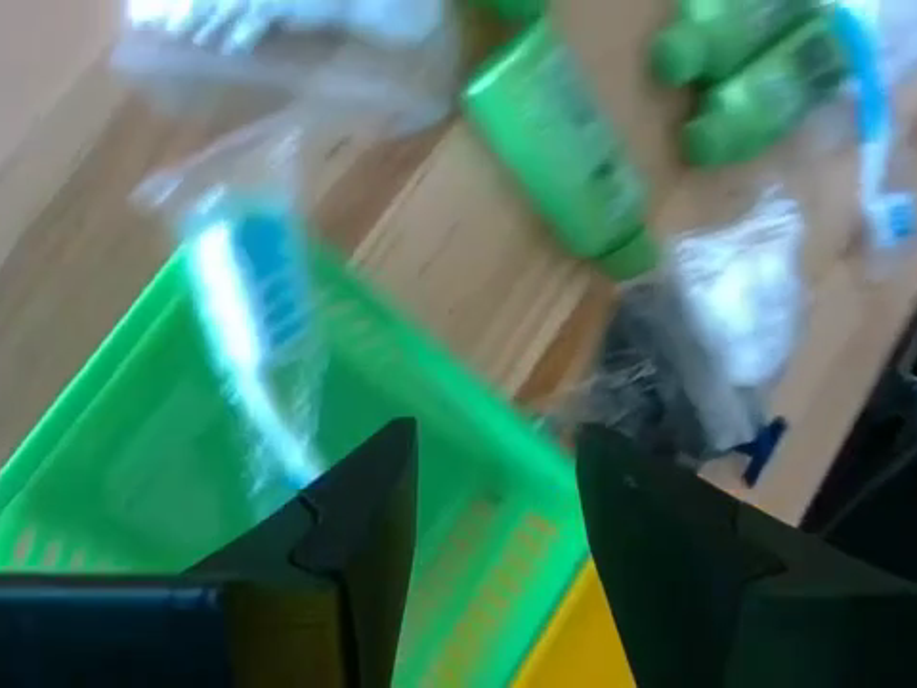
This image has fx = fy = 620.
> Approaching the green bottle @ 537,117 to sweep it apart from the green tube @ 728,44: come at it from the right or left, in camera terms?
right
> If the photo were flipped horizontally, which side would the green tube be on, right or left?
left
